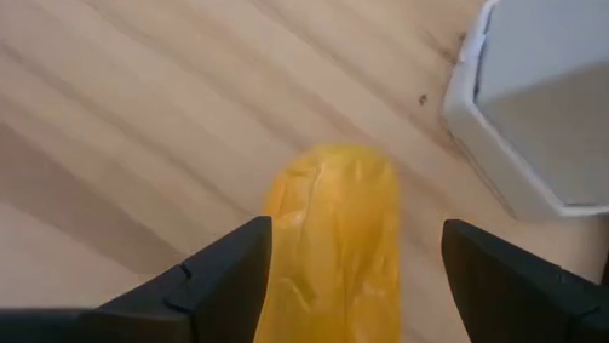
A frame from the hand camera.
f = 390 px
What's the depth of the yellow-orange oval fruit at <332, 261> in this frame?
Options: 5 in | 3 in

5 in

Could you tell me how far apart the yellow-orange oval fruit at <332, 261> and the spot at pixel <271, 10> really are?
Options: 12 in | 5 in

5 in

the depth at the spot at pixel <274, 35>?
Options: 8 in | 15 in | 4 in | 2 in

8 in

